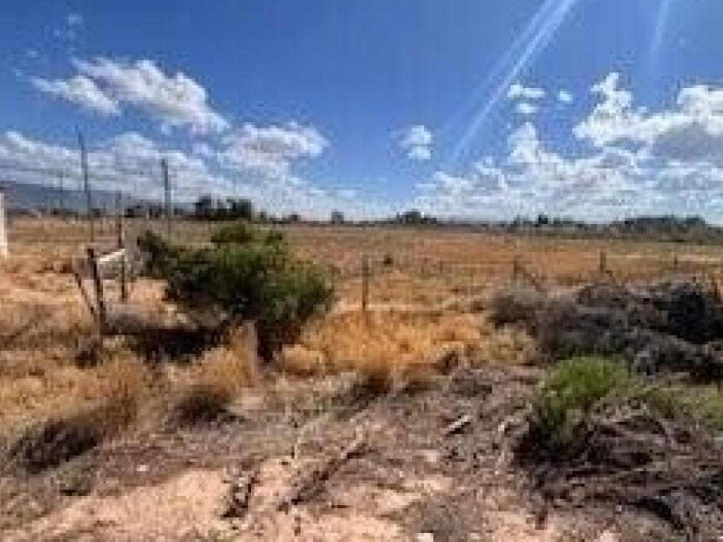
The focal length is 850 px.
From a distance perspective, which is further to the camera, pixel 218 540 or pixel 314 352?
pixel 314 352

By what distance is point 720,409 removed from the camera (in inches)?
324

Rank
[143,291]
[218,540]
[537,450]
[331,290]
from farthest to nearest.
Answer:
[143,291] → [331,290] → [537,450] → [218,540]

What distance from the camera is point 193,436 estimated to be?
7953 millimetres

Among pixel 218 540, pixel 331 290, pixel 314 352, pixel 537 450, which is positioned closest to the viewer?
pixel 218 540

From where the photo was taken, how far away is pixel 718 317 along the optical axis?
1376 centimetres

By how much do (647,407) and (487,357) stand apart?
179 inches

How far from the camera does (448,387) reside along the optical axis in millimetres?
9618

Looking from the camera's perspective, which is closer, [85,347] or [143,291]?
[85,347]

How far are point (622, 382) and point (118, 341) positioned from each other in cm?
772

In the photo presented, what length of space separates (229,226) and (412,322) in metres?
3.65

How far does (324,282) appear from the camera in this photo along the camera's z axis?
44.3 feet

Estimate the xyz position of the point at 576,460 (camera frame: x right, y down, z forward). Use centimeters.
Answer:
(175, 153, 679)

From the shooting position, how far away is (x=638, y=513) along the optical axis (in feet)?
19.6

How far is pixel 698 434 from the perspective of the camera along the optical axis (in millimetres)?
7084

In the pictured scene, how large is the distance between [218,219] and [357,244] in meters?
20.7

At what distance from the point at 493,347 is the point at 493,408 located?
4.35m

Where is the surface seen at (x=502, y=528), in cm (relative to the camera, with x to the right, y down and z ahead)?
(97, 176, 575)

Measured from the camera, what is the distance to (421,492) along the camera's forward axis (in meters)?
6.41

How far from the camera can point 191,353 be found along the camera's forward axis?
12.2m

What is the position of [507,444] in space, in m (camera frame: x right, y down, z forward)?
(1.28, 1.52, 7.36)

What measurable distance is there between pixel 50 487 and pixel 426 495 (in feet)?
9.65

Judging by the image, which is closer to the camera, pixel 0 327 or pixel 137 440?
pixel 137 440
